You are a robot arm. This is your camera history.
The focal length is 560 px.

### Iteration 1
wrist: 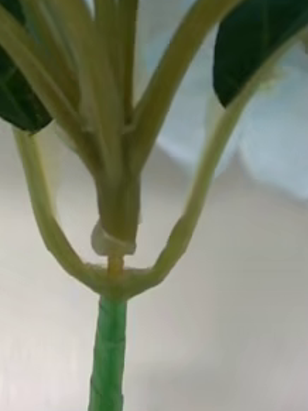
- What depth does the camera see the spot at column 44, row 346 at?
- Looks like 0.159 m.
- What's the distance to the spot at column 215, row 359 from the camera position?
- Close to 0.162 m.
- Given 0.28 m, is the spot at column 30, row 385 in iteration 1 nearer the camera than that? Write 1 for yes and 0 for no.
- 1
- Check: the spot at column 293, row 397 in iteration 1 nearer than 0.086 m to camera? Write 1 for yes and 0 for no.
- 0

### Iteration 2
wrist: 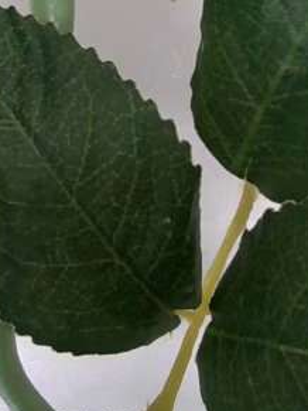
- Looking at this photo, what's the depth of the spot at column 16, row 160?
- Somewhere near 0.071 m.
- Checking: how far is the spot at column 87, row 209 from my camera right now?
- Depth: 0.074 m.
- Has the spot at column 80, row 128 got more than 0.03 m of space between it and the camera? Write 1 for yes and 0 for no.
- 1

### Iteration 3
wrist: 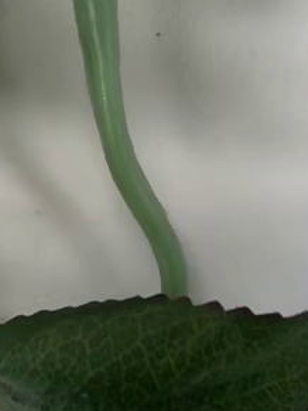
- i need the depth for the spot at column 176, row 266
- 0.103 m or so.
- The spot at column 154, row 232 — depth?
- 0.102 m.

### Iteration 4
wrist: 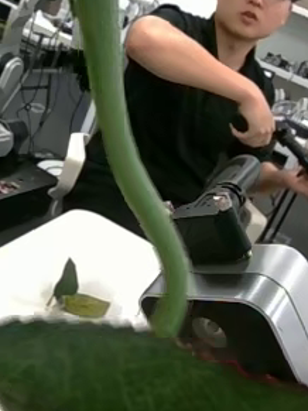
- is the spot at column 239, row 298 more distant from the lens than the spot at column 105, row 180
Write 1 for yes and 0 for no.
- 0
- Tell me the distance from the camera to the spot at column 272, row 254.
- The spot at column 272, row 254 sits about 0.151 m away.

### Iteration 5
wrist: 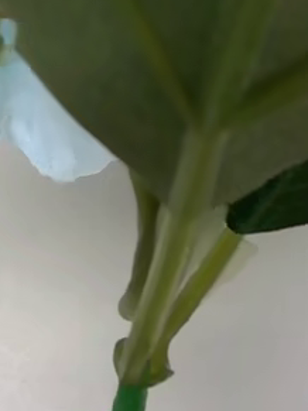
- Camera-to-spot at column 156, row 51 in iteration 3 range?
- 0.101 m or so.
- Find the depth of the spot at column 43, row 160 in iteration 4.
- 3.063 m, roughly.
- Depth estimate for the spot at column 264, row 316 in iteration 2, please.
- 0.071 m or so.
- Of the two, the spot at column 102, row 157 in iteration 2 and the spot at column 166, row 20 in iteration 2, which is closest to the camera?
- The spot at column 102, row 157 in iteration 2.
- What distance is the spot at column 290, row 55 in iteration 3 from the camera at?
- 0.104 m, roughly.
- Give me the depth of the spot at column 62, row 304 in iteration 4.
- 0.728 m or so.
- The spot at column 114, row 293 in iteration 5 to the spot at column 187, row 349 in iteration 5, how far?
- ~0.049 m
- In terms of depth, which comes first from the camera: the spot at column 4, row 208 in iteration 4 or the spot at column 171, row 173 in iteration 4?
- The spot at column 171, row 173 in iteration 4 is in front.
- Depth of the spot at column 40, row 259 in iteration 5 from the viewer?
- Depth: 0.267 m.
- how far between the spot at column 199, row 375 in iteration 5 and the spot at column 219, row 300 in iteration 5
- Close to 0.043 m.
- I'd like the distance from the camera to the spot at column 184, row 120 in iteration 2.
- Around 0.165 m.
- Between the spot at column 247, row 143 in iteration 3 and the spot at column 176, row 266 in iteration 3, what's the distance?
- About 0.026 m apart.
